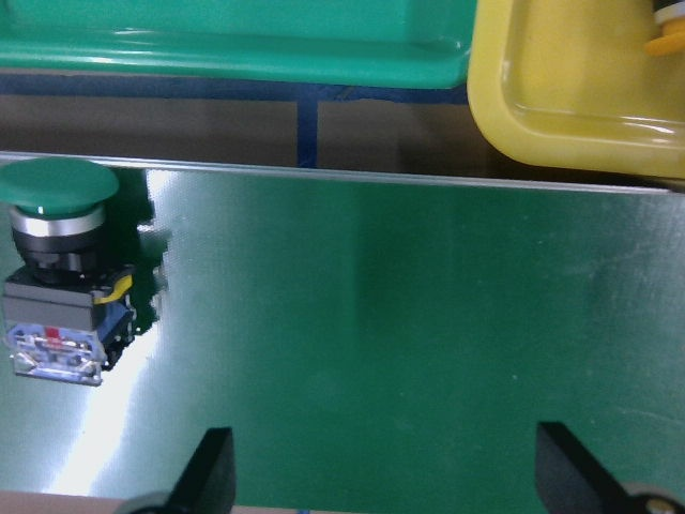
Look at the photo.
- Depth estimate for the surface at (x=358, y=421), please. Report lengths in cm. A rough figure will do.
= 21
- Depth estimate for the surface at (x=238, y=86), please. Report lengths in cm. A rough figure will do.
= 24
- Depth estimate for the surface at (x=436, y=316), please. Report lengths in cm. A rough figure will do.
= 20
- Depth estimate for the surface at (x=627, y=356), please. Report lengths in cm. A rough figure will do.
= 20
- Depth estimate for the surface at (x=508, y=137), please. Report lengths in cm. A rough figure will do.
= 22
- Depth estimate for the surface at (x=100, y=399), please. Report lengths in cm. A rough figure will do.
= 21
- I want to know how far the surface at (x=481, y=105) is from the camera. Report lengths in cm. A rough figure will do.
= 21
